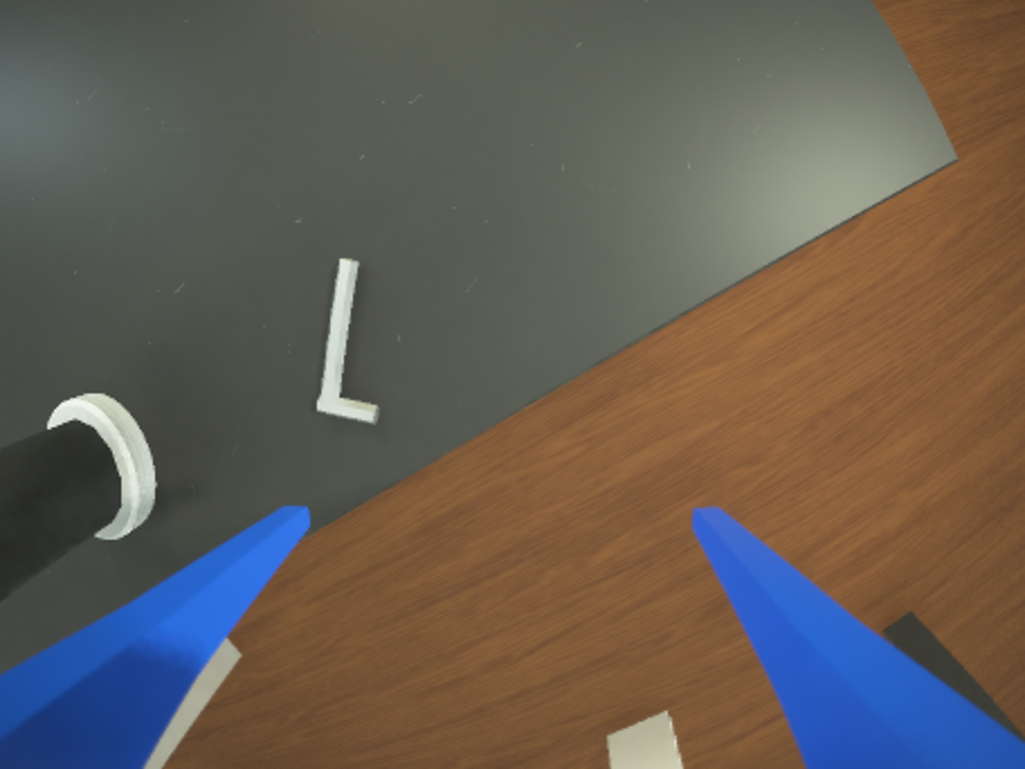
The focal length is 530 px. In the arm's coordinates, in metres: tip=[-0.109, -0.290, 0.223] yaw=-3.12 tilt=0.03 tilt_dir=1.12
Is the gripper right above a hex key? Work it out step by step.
Hex key: pixel (338, 349)
Where the gripper would land: (519, 401)
Gap right in the picture ≈ -0.082 m
Gap up in the picture ≈ 0.027 m
Picture right, in the arm's axes = (cos(yaw), sin(yaw)) = (cos(-3.12), sin(-3.12)) = (-1.000, -0.022)
Picture up, in the arm's axes = (-sin(yaw), cos(yaw)) = (0.022, -1.000)
Move = gap right × picture right + gap up × picture up = -0.082 × (-1.000, -0.022) + 0.027 × (0.022, -1.000) = (0.083, -0.025) m
Target = tip + move = (-0.109, -0.290) + (0.083, -0.025) = (-0.026, -0.315) m
Length of the move = √(0.083² + (-0.025)²) = 0.087 m
Lined up (within 0.02 m)? 0.087 ≥ 0.02, so no
